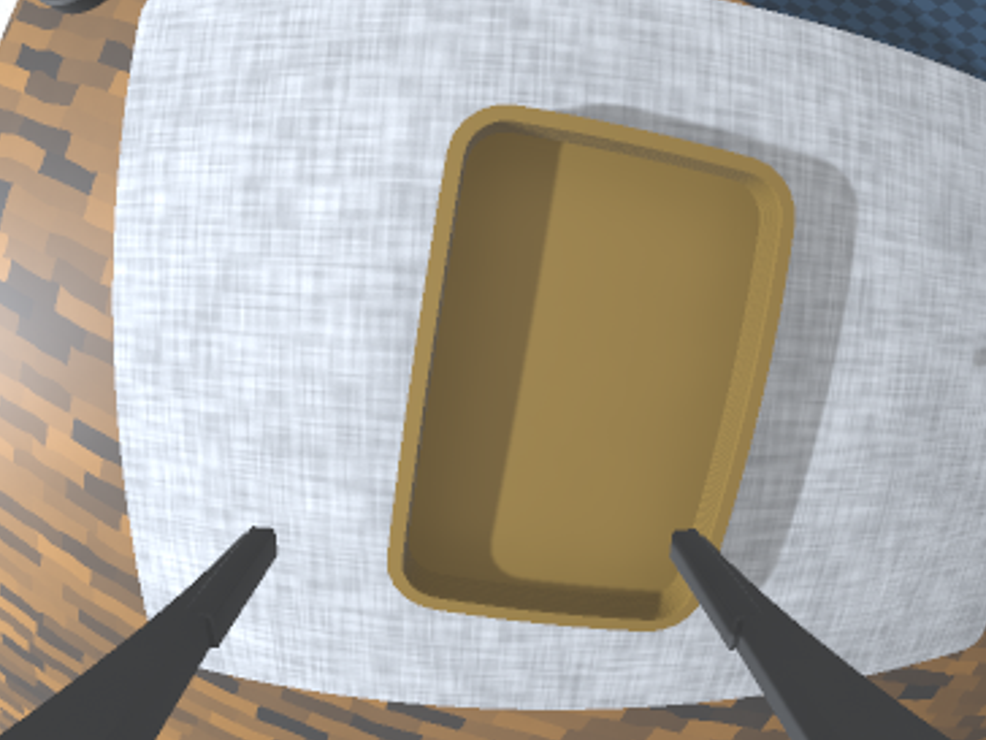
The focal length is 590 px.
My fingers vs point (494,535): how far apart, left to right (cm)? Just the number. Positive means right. 1.0
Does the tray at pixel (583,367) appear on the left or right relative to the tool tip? right
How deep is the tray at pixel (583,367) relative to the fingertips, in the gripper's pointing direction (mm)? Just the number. 157
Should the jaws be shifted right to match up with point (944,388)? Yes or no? Yes.
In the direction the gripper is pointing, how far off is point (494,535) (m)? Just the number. 0.159
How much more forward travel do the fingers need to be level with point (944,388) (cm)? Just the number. 15.5
